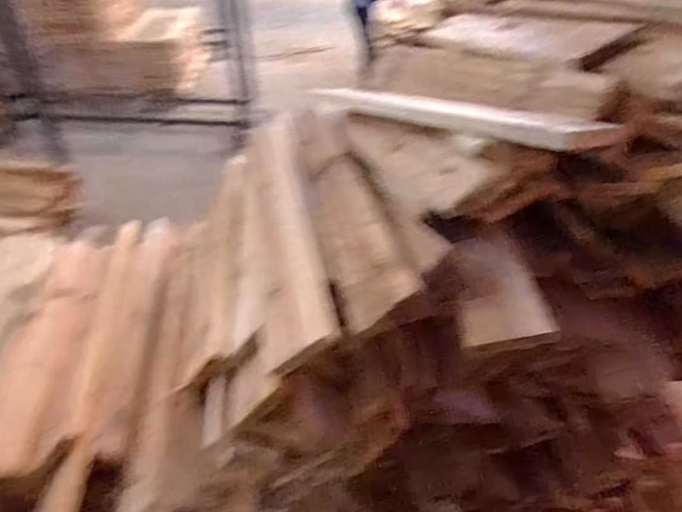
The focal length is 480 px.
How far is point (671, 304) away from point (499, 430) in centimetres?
29.9

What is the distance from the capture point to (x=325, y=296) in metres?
0.54

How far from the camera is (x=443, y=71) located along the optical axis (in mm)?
731

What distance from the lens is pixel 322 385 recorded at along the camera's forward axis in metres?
0.64

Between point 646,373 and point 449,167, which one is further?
point 646,373

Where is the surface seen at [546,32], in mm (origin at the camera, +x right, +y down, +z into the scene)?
(287, -313, 651)

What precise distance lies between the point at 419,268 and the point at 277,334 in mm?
172

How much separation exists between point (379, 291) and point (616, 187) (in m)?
0.34

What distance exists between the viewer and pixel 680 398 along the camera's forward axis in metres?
0.38

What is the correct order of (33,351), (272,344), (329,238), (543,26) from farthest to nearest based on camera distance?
(33,351) → (543,26) → (329,238) → (272,344)

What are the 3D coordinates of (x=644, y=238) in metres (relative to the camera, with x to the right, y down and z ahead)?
(0.387, -0.023, 0.587)

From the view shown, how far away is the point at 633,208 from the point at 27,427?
2.844ft

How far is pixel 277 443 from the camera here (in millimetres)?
558

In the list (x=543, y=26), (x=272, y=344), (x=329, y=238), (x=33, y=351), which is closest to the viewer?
(x=272, y=344)

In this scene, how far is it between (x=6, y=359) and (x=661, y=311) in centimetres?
92.4

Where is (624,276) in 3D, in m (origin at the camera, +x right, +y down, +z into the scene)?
(0.376, 0.027, 0.612)

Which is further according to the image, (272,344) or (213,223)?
(213,223)

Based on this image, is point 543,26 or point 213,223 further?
point 213,223

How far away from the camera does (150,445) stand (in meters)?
0.63

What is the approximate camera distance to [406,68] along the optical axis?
806 millimetres

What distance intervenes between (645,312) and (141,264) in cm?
82.4

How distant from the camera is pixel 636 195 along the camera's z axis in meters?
0.57

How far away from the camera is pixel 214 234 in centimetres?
81.0
